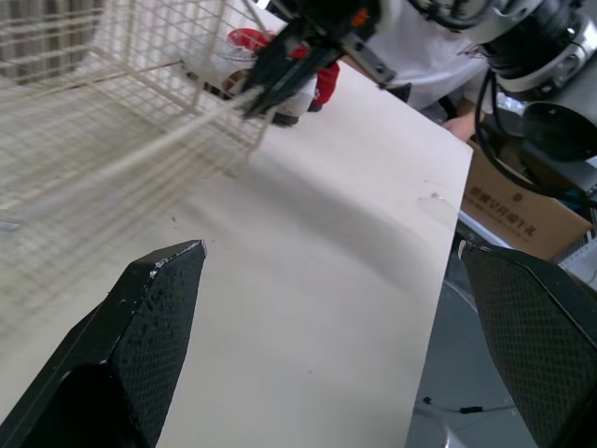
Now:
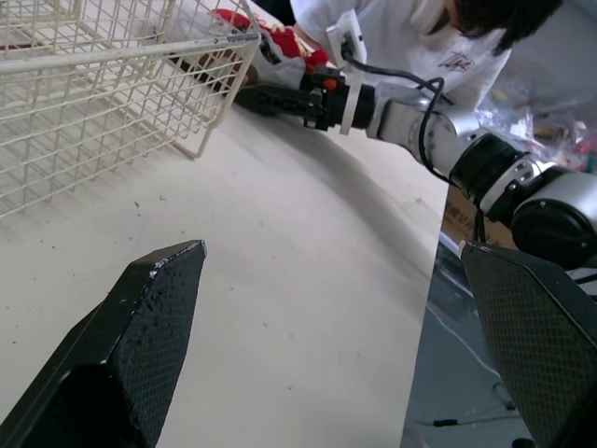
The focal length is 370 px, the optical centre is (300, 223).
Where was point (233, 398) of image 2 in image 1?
[264, 382]
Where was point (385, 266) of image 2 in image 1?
[401, 262]
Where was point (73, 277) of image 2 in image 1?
hidden
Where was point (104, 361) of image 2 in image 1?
on the gripper
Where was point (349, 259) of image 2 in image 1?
[365, 258]
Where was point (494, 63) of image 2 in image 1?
hidden
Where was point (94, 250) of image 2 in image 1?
hidden
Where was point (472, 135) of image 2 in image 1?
moved
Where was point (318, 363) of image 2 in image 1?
[337, 353]
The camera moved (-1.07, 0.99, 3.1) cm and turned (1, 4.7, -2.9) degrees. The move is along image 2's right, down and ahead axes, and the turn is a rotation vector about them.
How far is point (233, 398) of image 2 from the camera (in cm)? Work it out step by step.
Same point in image 1: (264, 382)
Lens distortion: small
With the camera's turn undone = (264, 382) rotated by (-1, -4.7, 2.9) degrees = (224, 389)
Shift in x = 224 − 233 = -9 px, too small to triangulate
Estimated depth ≈ 17.7 cm
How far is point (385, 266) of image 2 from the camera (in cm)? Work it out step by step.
Same point in image 1: (401, 262)
Lens distortion: small
With the camera's turn undone = (401, 262) rotated by (-1, -4.7, 2.9) degrees = (367, 272)
Shift in x = 367 − 385 = -18 px
Pixels from centre = 367 − 300 = 67 px
Depth = (focal length × move right − pixels from centre × move ahead) ÷ shift = (370 × (-1.07) − 67 × 3.1) ÷ (-18) = (-395.9 − 207.7) ÷ (-18) = -603.6 ÷ (-18) = 33.5 cm
